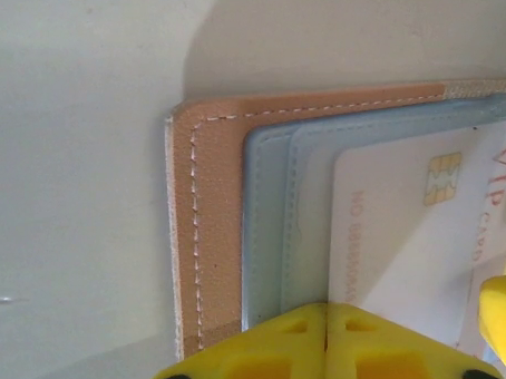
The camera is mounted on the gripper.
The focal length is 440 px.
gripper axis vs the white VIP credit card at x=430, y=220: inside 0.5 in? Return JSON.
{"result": false}
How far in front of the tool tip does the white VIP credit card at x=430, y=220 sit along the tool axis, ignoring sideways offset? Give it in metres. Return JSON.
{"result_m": 0.015}
